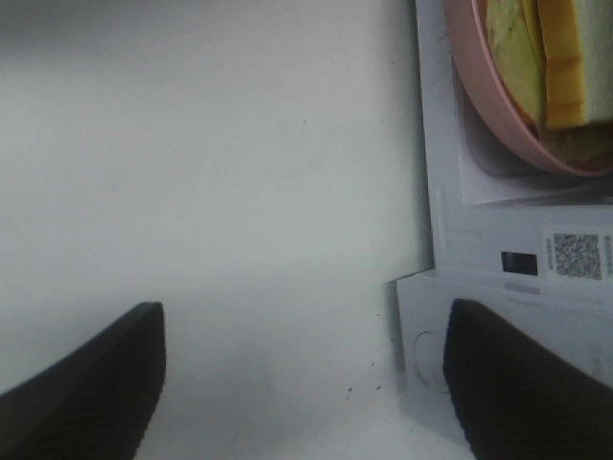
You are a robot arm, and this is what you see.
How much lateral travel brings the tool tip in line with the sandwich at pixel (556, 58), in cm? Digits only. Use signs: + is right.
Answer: +14.3
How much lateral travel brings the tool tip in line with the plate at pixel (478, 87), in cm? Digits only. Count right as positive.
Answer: +9.7
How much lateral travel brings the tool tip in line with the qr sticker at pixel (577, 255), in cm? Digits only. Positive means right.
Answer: +11.9
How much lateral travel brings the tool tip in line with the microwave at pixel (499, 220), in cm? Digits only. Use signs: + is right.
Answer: +10.1
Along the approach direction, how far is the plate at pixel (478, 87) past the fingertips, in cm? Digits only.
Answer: 16.4
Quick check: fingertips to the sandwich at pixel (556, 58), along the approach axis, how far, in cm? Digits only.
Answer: 17.8
